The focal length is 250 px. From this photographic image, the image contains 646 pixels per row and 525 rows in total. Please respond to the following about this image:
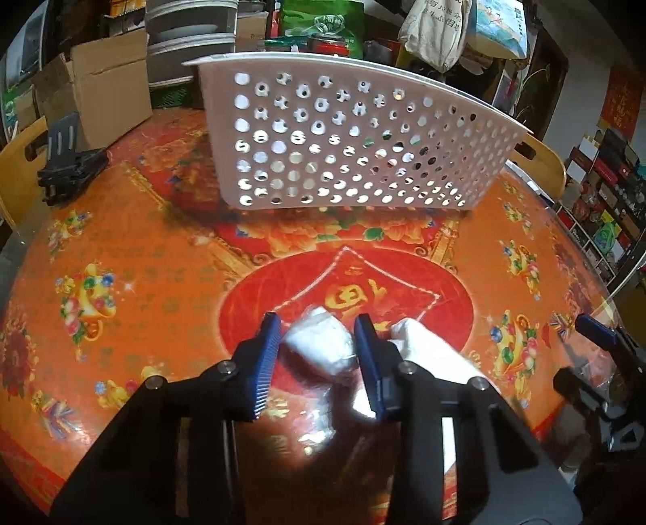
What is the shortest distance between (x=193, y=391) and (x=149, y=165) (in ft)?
0.948

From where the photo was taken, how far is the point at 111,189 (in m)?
0.205

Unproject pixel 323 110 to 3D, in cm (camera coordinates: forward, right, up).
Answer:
(12.6, 0.4, 8.4)

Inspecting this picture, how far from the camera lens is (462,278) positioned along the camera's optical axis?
17.9 cm

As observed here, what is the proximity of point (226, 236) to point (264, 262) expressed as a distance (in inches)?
1.57

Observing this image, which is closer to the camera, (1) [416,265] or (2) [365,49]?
(1) [416,265]

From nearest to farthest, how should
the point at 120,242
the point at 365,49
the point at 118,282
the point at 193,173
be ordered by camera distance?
the point at 118,282, the point at 120,242, the point at 193,173, the point at 365,49

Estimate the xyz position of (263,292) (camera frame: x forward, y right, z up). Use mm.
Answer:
(151, -33, -23)

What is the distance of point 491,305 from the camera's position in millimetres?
163

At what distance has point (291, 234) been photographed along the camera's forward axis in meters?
0.188

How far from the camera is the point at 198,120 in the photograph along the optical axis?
1.166 ft

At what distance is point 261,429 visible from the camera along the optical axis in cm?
9.7

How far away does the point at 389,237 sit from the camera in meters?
0.200

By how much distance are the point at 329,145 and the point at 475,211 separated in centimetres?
21.4

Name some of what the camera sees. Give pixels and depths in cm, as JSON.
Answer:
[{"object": "white perforated basket", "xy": [347, 141], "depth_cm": 14.7}, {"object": "orange patterned table", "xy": [162, 250], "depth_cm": 16.1}]

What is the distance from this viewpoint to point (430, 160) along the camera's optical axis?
0.172 meters

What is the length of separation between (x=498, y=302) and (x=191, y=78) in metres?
0.656

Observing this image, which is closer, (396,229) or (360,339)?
(360,339)
